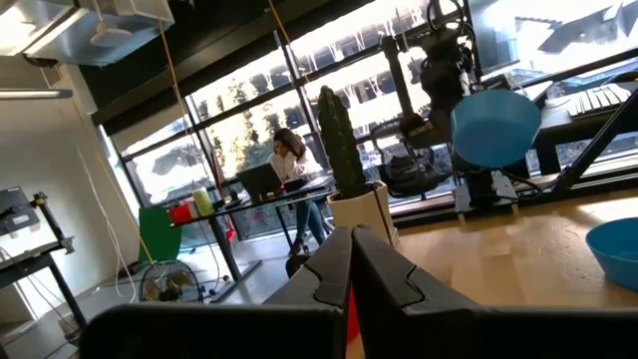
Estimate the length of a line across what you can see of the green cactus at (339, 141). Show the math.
Real size: about 6.8 cm
Opposite edges: (324, 146), (354, 137)
Size in pixels = sqrt((354 - 324)^2 + (146 - 137)^2) = 31 px
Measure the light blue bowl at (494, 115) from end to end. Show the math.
Real size: about 12.2 cm
Opposite edges: (452, 129), (538, 129)
Size in pixels = 538 - 452 = 86 px
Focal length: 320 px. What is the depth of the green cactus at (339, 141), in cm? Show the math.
Distance from the camera = focal length * real size / size in pixels = 320 * 6.8 / 31 = 70.2 cm
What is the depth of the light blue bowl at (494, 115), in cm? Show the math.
Distance from the camera = focal length * real size / size in pixels = 320 * 12.2 / 86 = 45.4 cm
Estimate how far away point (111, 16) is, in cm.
262.7
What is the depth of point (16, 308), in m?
3.422
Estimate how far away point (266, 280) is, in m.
2.913
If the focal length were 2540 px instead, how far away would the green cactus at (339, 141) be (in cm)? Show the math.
Distance from the camera = focal length * real size / size in pixels = 2540 * 6.8 / 31 = 557.2 cm
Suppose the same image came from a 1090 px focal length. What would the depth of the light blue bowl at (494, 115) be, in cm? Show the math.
Distance from the camera = focal length * real size / size in pixels = 1090 * 12.2 / 86 = 154.6 cm
